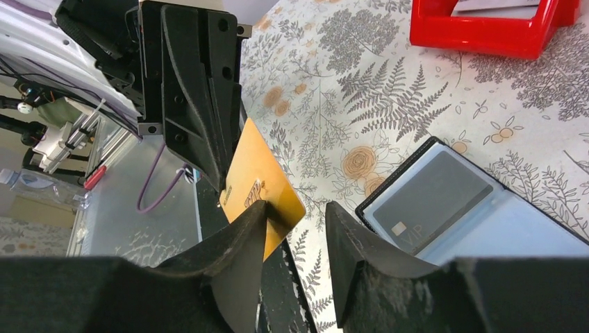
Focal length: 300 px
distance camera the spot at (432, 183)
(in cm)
~25.6 centimeters
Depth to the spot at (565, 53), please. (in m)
~0.247 meters
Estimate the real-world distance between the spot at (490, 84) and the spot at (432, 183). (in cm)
~11.2 centimeters
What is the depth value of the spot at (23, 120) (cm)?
~111.6 centimeters
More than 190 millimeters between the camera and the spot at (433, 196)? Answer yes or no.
yes
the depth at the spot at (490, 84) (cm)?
~27.4 centimeters
